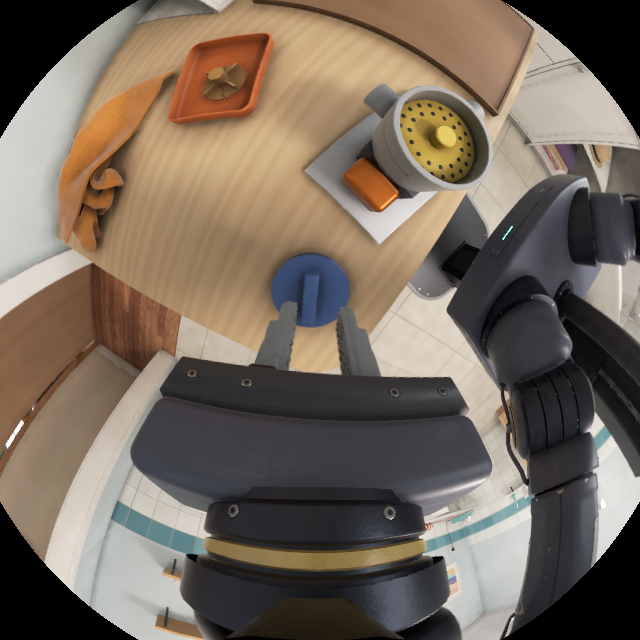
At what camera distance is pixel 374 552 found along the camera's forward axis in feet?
0.077

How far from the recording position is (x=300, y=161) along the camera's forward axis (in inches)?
7.20

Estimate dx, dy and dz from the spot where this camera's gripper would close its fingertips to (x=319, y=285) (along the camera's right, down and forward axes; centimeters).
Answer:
(0.2, -3.4, 7.1)

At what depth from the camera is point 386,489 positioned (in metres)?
0.040

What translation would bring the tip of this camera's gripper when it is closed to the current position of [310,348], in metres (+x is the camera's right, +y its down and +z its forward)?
(-0.010, 0.040, 0.127)

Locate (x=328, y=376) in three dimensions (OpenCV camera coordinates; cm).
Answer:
(0.3, 2.0, 7.6)

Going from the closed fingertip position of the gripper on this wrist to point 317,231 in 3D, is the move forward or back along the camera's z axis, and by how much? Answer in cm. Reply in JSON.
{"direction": "forward", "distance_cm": 5.6}

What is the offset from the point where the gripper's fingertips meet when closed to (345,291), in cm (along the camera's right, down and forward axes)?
(3.0, -2.8, 7.4)

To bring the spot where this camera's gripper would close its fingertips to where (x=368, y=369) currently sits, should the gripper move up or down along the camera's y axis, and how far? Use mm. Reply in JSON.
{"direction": "down", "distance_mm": 26}

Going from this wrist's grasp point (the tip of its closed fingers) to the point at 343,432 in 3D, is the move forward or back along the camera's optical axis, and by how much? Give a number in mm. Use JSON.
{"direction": "back", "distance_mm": 108}

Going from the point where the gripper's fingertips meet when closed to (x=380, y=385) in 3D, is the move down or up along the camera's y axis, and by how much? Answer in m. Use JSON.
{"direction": "down", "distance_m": 0.026}

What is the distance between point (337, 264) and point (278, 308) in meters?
0.082

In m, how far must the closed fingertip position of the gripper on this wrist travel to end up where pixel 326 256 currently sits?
0.091

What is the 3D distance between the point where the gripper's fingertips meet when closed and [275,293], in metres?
0.092

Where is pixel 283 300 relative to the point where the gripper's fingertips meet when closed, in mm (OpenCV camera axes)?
(-38, -19, 79)

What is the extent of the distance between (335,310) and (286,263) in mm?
76

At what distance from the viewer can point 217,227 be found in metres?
0.213

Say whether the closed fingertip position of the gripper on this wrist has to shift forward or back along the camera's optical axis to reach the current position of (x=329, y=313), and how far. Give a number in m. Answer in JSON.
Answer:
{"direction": "forward", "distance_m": 0.087}

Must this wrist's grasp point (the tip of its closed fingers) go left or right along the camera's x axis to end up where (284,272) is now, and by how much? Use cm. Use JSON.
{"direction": "left", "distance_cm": 3.5}
